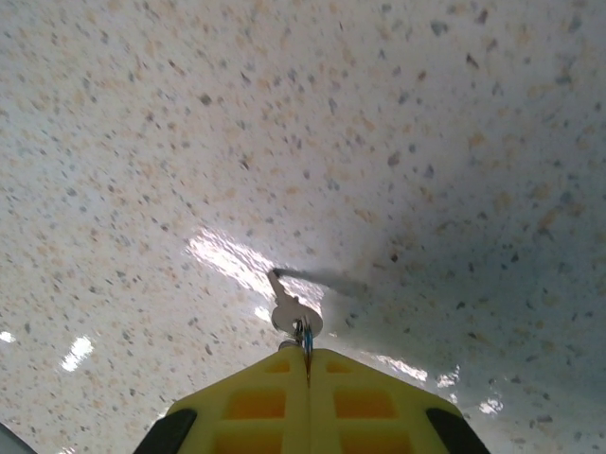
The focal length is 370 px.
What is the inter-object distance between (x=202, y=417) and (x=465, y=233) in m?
0.077

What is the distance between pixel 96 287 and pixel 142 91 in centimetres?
7.9

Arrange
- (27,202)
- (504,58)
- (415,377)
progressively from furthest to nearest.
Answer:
(27,202)
(415,377)
(504,58)

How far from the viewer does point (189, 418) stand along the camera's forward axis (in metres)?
0.061

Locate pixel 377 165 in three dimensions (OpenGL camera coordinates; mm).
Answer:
(20, 18, -103)

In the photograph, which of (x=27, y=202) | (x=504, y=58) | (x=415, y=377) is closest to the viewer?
(x=504, y=58)

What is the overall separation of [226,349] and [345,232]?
0.061 meters

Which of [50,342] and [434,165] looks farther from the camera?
[50,342]

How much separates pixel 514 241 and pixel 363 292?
43mm

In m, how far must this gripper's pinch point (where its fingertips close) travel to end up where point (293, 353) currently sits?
0.010

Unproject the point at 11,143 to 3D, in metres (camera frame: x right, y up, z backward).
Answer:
(-0.121, 0.036, -0.151)

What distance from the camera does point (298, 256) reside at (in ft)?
0.381

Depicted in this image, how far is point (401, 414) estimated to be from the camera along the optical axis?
0.062 meters

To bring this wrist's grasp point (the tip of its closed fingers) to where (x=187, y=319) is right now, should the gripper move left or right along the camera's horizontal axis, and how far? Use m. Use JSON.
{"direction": "left", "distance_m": 0.044}

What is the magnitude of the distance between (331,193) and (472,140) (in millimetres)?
40

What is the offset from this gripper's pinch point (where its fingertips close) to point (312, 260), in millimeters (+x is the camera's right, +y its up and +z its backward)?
(1, 25, -22)

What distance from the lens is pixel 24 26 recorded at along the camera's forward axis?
0.139 metres

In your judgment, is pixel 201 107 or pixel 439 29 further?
pixel 201 107

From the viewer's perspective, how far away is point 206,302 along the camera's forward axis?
5.15 inches

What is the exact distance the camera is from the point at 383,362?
0.369 ft

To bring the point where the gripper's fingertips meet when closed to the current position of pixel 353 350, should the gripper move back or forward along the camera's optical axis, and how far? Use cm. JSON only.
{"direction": "forward", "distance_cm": 2.2}

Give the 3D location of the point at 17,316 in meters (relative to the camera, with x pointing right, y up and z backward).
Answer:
(-0.132, -0.039, -0.168)

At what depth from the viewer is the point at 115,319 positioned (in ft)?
0.484

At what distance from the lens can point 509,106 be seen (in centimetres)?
9.0

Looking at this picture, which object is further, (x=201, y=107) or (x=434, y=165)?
(x=201, y=107)

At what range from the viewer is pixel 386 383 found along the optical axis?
0.072m

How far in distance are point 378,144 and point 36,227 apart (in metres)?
0.145
